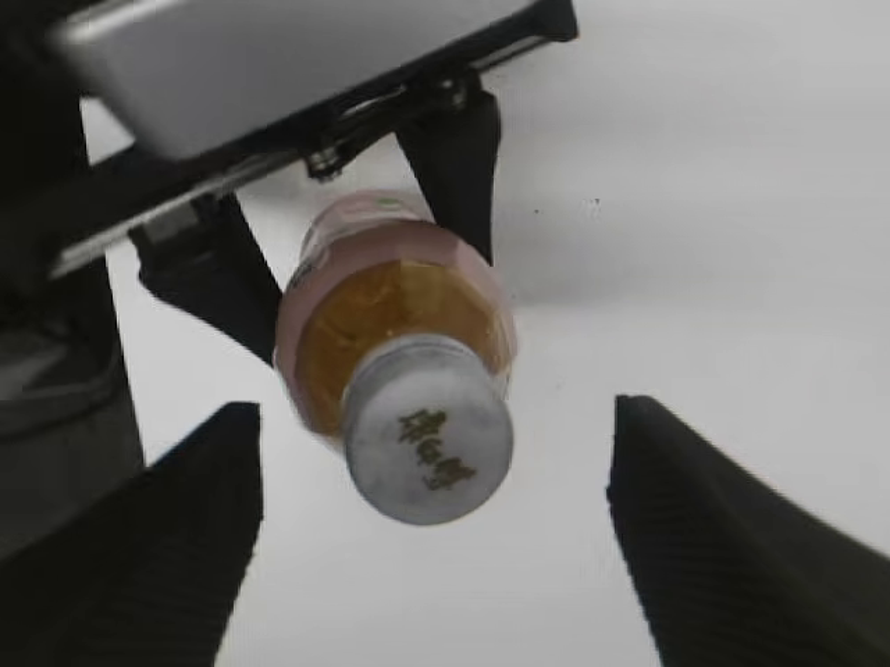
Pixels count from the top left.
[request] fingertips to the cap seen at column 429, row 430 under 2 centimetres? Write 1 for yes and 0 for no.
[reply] 1
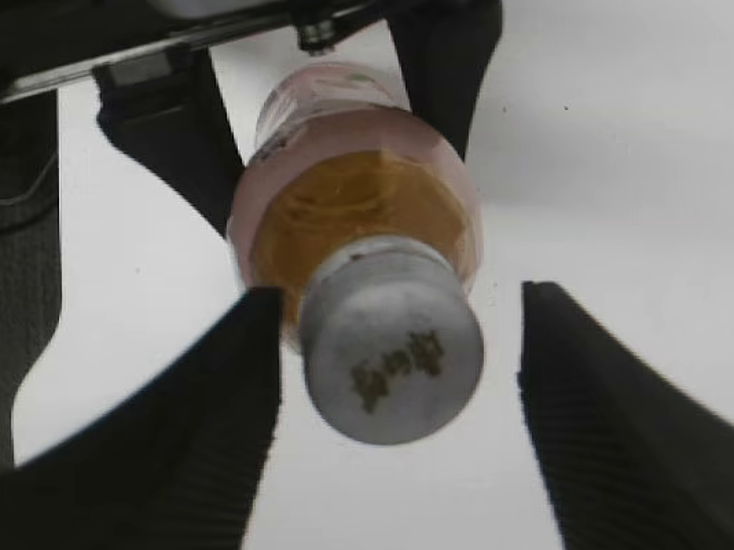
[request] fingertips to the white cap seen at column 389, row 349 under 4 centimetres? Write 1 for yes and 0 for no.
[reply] 1
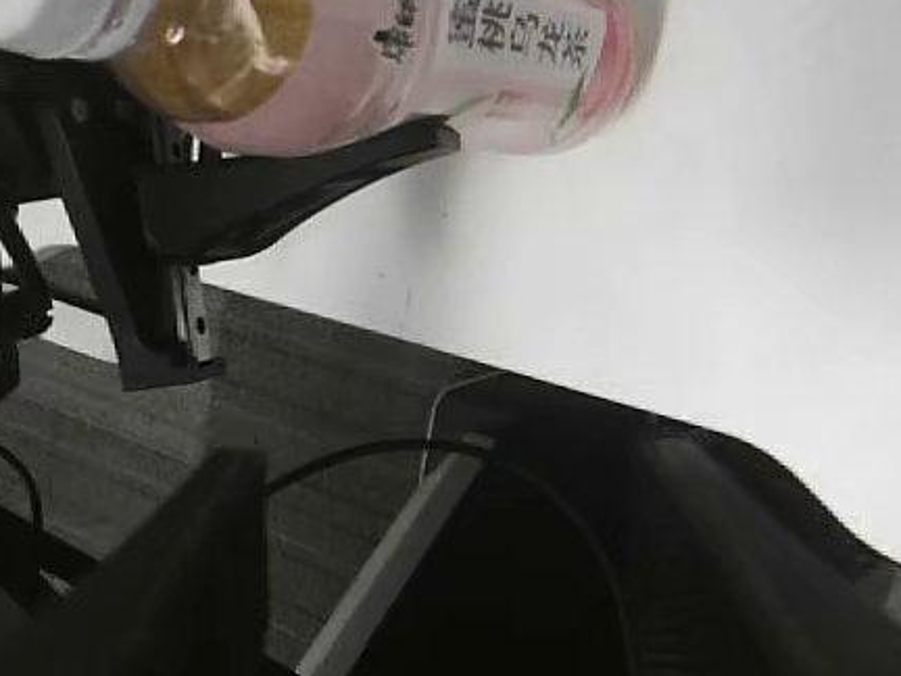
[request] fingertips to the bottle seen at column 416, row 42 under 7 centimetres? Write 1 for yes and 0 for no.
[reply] 0
